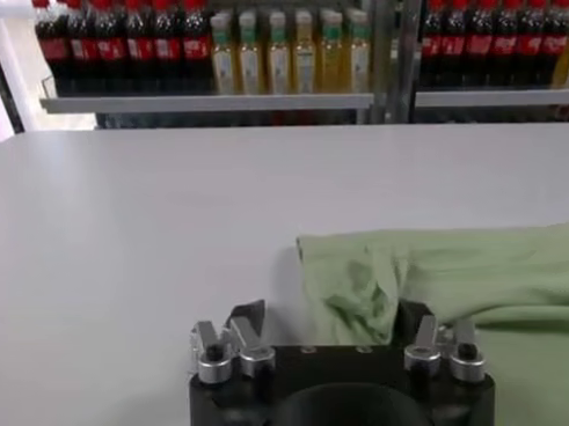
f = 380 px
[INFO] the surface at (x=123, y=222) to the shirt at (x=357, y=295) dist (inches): 9
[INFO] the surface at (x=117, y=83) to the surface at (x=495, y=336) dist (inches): 42
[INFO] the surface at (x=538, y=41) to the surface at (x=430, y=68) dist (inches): 12
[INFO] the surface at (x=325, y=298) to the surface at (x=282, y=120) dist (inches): 41
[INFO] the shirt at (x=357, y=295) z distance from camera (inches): 10
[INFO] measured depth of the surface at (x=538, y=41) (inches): 39
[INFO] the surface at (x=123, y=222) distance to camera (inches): 14
